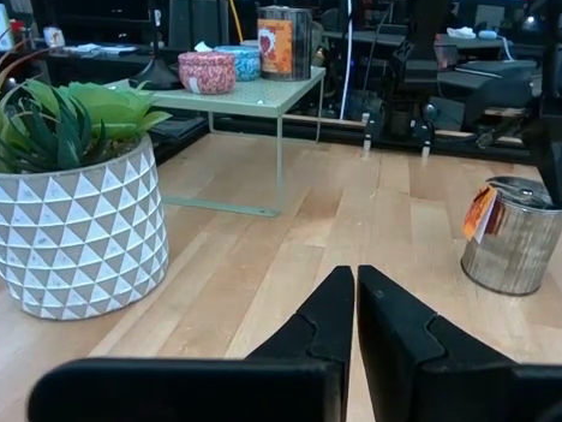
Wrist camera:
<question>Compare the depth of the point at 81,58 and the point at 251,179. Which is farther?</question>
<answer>The point at 81,58.</answer>
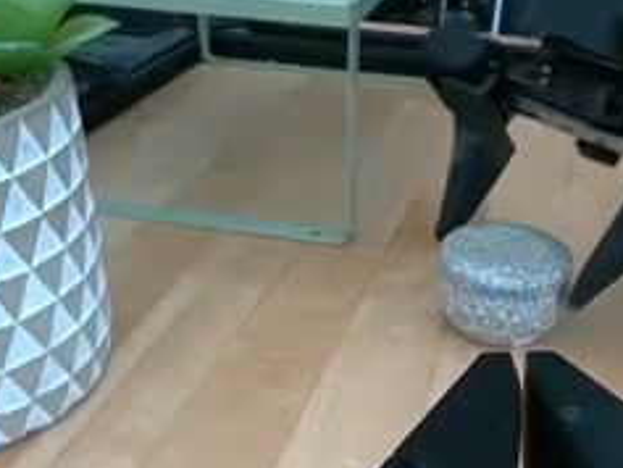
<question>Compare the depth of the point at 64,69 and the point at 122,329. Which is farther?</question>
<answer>The point at 122,329.</answer>
